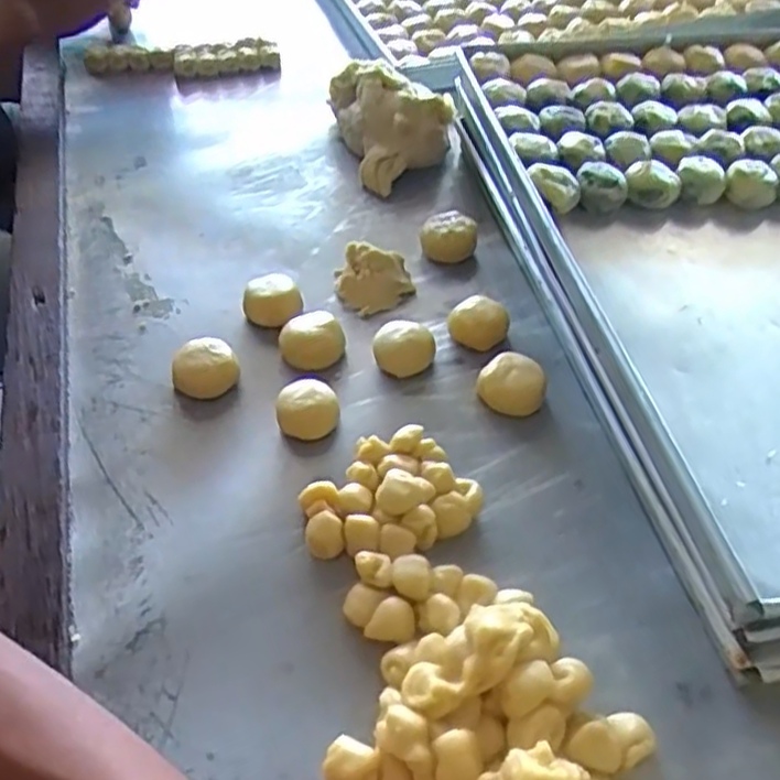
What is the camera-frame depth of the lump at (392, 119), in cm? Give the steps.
Edge pixels: (381, 59), (381, 197)
True size across the line of sight ≈ 11.6 cm
Size in the image = 197 - 59 = 138 px
Focal length ≈ 780 px
Distance = focal length * true size / size in the image = 780 * 11.6 / 138 = 65.6 cm
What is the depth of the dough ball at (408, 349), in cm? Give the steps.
Edge pixels: (372, 349), (435, 349)
True size across the line of sight ≈ 4.0 cm
Size in the image = 435 - 372 = 63 px
Distance = focal length * true size / size in the image = 780 * 4.0 / 63 = 49.5 cm
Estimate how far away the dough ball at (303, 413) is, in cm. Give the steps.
Edge pixels: (275, 409), (340, 409)
True size across the line of sight ≈ 3.9 cm
Size in the image = 340 - 275 = 65 px
Distance = focal length * true size / size in the image = 780 * 3.9 / 65 = 46.8 cm
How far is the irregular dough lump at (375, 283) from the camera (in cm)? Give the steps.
Edge pixels: (335, 287), (415, 287)
True size across the line of sight ≈ 5.6 cm
Size in the image = 415 - 335 = 80 px
Distance = focal length * true size / size in the image = 780 * 5.6 / 80 = 54.6 cm
